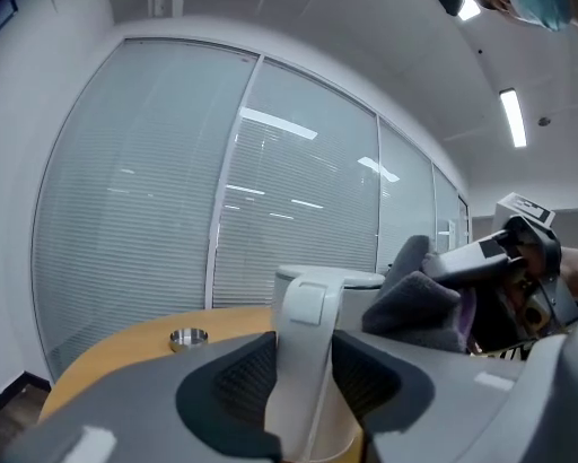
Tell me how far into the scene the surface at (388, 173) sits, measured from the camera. The z-distance from the camera to the surface at (388, 173) is 132.4 centimeters.
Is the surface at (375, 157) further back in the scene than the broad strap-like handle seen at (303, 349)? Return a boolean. true
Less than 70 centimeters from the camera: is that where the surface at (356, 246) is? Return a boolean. false
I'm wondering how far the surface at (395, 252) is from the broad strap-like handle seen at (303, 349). From the broad strap-like handle seen at (303, 349) to the surface at (395, 252) it is 147.3 centimeters.
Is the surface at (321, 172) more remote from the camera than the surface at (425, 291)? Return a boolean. true
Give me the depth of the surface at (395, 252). From the viewpoint of this photo, the surface at (395, 252) is 126.6 centimeters away.
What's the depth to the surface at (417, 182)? The camera's distance to the surface at (417, 182) comes out to 152.0 centimeters.
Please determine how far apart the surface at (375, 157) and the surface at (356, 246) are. A string stretched from the surface at (375, 157) to the surface at (356, 246) would measure 79.2 centimeters.
